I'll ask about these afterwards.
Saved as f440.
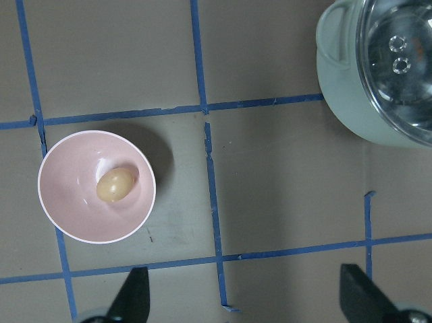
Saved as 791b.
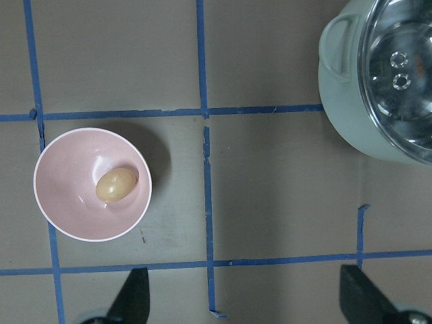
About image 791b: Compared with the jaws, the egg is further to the left in the image.
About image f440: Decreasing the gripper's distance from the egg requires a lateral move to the left.
